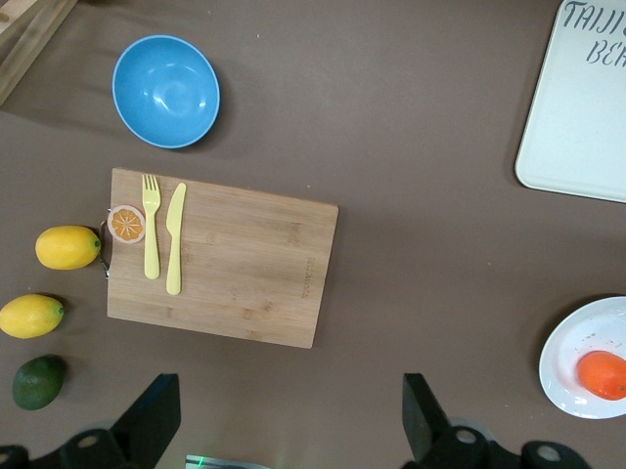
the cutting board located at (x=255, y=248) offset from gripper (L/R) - 81 millimeters to the left.
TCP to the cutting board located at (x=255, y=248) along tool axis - 407 millimeters.
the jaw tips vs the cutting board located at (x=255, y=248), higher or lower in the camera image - Lower.
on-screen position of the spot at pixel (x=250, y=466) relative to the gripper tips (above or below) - Below.
